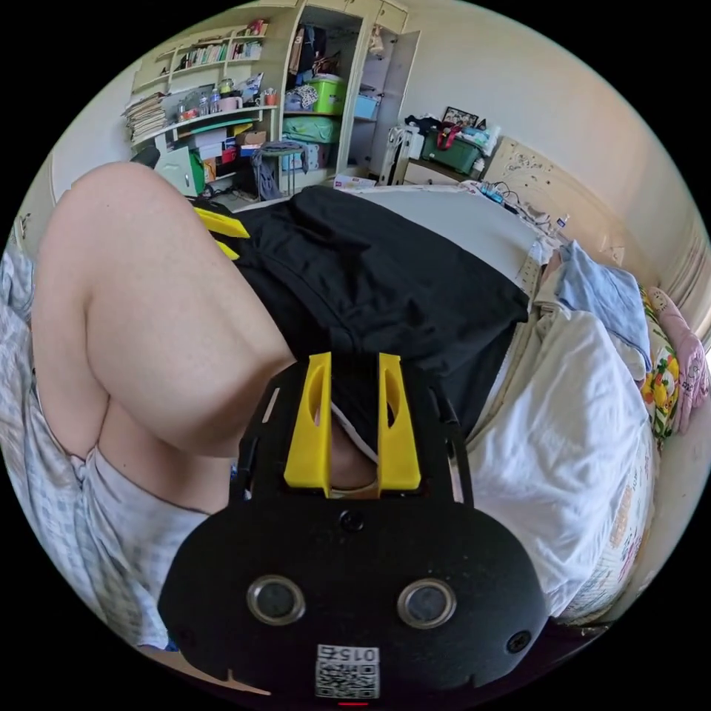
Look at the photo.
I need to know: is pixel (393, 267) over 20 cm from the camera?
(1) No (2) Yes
2

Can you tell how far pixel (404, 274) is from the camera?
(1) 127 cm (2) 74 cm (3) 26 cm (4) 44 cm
4

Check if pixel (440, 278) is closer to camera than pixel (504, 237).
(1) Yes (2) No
1

